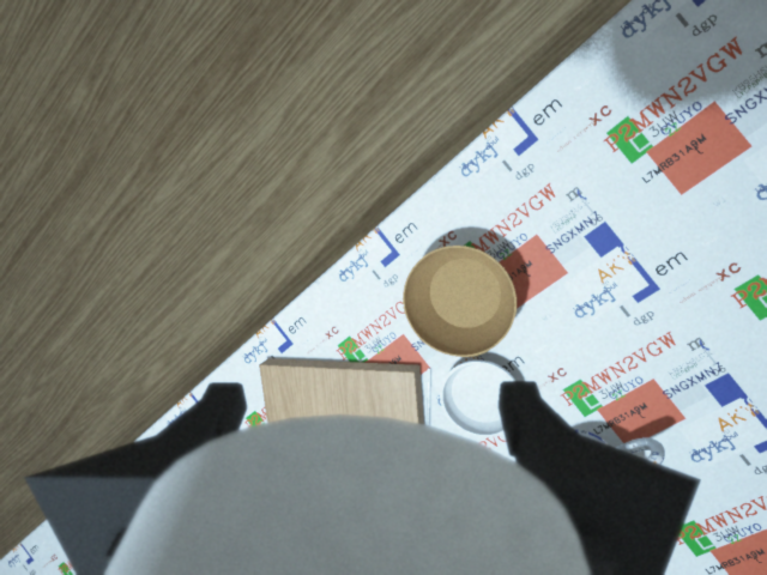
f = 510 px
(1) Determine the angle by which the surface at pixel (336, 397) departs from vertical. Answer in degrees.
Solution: 90°
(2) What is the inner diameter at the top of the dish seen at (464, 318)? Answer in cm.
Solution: 9 cm
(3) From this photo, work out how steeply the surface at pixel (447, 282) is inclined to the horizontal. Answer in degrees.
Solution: 0°
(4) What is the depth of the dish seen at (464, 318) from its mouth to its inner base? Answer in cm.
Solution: 3 cm
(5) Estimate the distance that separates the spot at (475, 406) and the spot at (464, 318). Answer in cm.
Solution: 9 cm
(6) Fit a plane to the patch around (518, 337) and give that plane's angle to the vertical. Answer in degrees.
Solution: 90°
